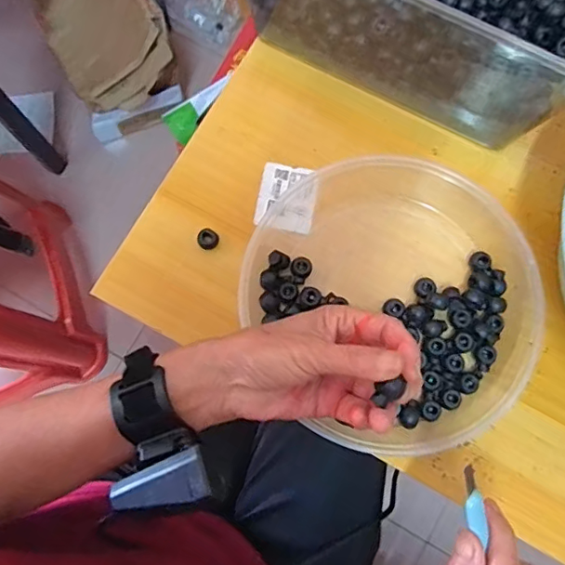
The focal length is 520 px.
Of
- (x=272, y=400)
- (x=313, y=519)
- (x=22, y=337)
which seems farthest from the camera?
(x=22, y=337)

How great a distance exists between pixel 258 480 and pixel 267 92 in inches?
13.74

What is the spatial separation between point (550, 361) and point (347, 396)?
21.0 cm

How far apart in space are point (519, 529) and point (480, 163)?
30.8 centimetres

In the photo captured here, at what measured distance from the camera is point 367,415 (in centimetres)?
28.2

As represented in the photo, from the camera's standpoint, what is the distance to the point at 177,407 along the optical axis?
31.1cm

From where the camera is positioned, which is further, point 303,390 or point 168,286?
point 168,286

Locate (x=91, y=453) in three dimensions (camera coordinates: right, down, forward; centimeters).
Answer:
(-11.8, 10.6, 32.2)

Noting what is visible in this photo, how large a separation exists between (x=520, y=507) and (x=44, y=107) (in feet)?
3.249

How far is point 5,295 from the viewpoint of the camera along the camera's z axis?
0.915 metres

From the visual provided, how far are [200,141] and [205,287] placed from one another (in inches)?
4.99

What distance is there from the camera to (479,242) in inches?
17.30

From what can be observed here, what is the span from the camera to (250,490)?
0.466 metres

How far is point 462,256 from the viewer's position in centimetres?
44.0

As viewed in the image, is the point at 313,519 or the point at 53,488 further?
the point at 313,519

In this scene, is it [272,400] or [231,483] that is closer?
[272,400]

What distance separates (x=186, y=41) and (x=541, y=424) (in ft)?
3.246

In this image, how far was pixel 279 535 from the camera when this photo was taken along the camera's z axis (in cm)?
43.9

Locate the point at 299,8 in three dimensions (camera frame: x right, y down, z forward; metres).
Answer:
(0.014, -0.226, 0.431)

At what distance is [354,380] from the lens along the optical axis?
31.8 centimetres

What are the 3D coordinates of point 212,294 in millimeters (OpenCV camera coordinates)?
(-60, 10, 450)

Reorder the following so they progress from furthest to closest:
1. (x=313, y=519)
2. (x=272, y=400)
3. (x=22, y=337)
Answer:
(x=22, y=337) > (x=313, y=519) > (x=272, y=400)

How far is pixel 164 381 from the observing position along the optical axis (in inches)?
12.26
